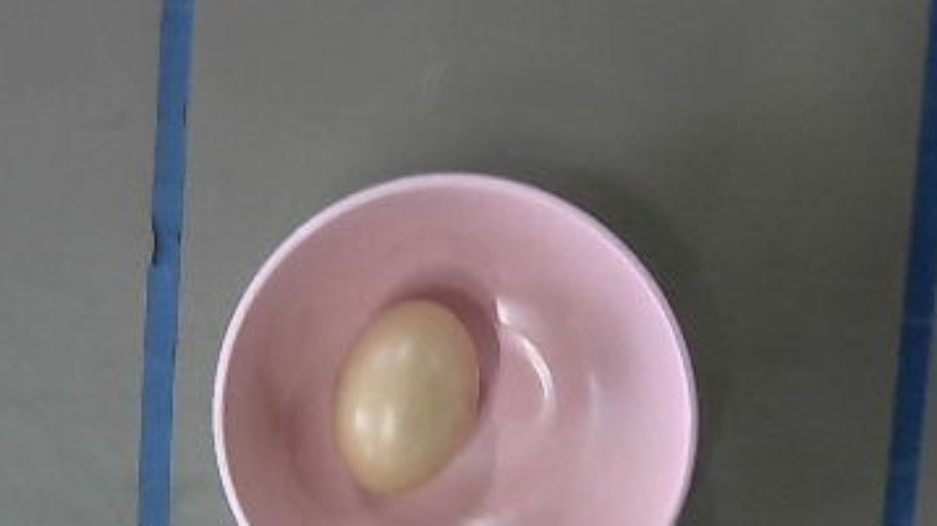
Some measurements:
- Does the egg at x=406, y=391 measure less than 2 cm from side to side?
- no
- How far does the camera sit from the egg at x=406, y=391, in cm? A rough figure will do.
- 36 cm
